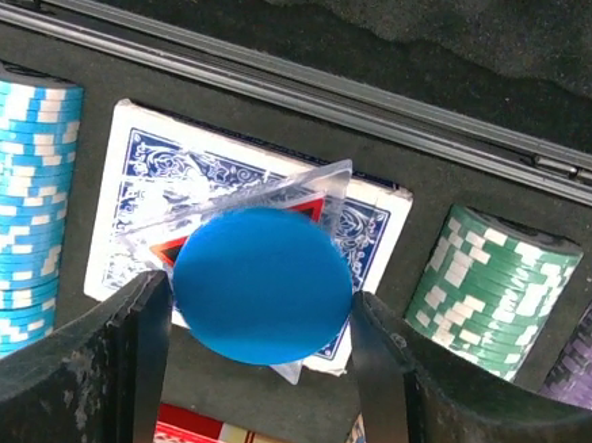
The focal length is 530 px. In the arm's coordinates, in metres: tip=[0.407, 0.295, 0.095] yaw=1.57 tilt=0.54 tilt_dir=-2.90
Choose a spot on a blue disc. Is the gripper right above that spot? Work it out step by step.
Blue disc: at (263, 281)
Going straight down, the gripper lands at: (259, 303)
Error right in the picture ≈ 0.002 m
Error up in the picture ≈ 0.008 m
Picture right, in the arm's axes = (cos(yaw), sin(yaw)) = (cos(1.57), sin(1.57)) = (0.001, 1.000)
Picture up, in the arm's axes = (-sin(yaw), cos(yaw)) = (-1.000, 0.001)
Move = error right × picture right + error up × picture up = 0.002 × (0.001, 1.000) + 0.008 × (-1.000, 0.001) = (-0.008, 0.002) m
New position = tip + move = (0.407, 0.295) + (-0.008, 0.002) = (0.399, 0.297) m
Length of the move = √((-0.008)² + 0.002²) = 0.008 m
Lined up (within 0.02 m)? 0.008 < 0.02, so yes
